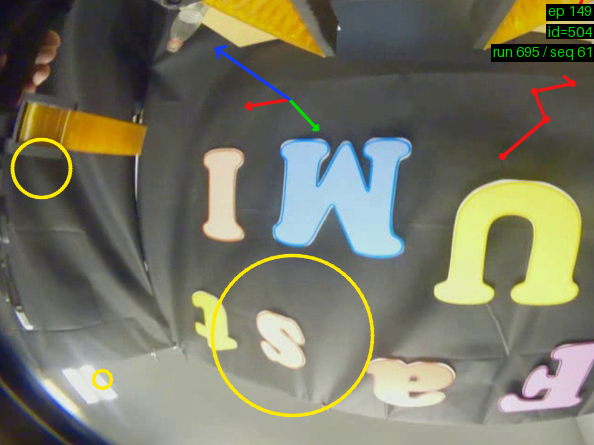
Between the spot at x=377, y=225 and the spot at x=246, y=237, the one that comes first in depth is the spot at x=377, y=225.
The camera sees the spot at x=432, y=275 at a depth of 64 centimeters.
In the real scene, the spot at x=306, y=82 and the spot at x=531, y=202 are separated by 67 centimeters, point to point.
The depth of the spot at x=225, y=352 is 107 centimeters.
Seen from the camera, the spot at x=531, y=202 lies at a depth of 49 centimeters.
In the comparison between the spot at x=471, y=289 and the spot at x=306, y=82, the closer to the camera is the spot at x=471, y=289.
